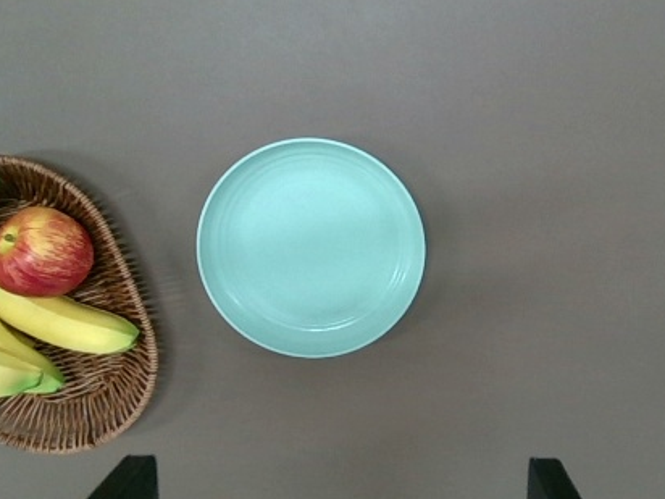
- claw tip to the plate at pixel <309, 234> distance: 40 cm
